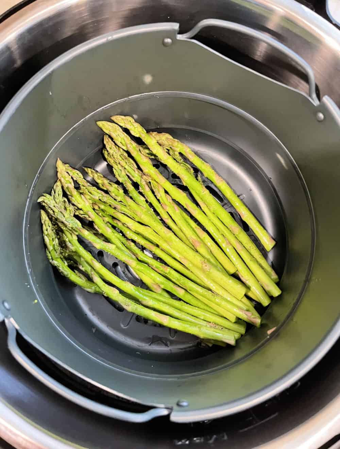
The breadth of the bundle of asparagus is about 12 centimeters.
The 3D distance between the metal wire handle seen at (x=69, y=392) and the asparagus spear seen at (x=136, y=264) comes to 10 centimeters.
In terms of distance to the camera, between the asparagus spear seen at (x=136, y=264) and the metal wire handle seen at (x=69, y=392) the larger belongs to the asparagus spear.
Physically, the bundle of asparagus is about 18 centimeters in length.
